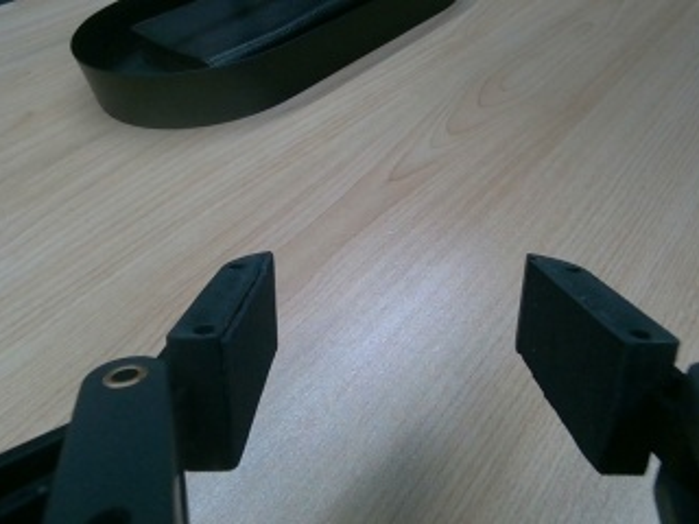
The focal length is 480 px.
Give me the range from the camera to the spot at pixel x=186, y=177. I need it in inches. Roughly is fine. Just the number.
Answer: 9
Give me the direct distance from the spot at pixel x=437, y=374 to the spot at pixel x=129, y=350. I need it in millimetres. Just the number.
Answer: 104
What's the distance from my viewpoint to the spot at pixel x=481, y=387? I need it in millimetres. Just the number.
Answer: 142
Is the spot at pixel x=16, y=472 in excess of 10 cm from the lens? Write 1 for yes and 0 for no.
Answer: 0
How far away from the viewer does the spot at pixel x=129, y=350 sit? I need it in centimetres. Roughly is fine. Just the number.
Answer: 16
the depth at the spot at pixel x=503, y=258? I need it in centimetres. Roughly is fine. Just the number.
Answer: 18
